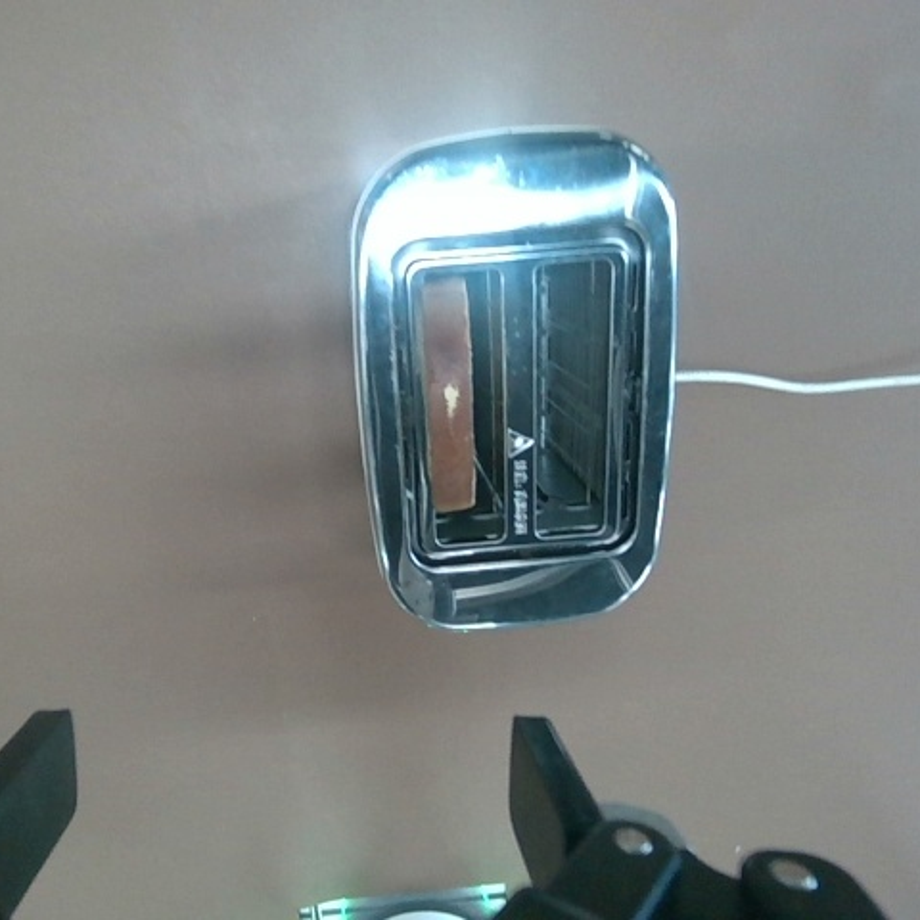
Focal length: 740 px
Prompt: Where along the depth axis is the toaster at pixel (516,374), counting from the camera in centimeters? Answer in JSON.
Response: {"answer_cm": 36.1}

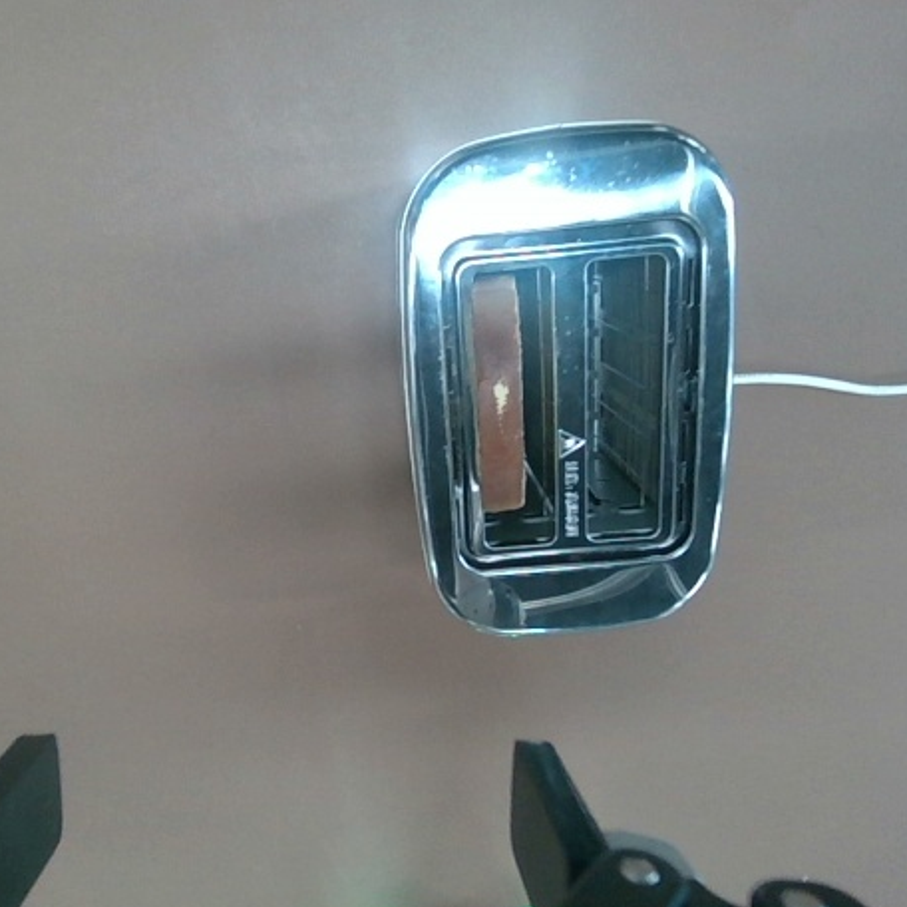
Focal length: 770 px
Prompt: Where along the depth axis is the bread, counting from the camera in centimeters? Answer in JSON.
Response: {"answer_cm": 32.6}

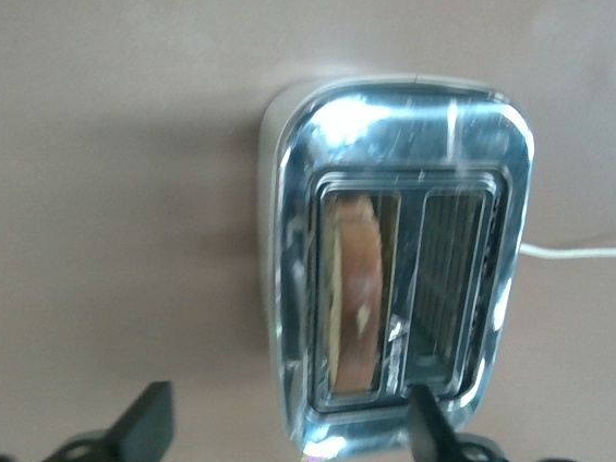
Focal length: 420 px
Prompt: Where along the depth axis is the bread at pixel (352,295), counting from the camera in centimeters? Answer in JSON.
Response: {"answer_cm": 20.1}

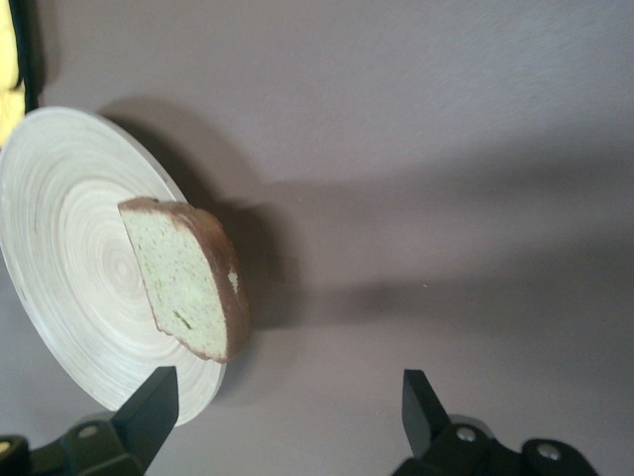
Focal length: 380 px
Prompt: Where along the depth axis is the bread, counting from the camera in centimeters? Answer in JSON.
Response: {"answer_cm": 26.1}

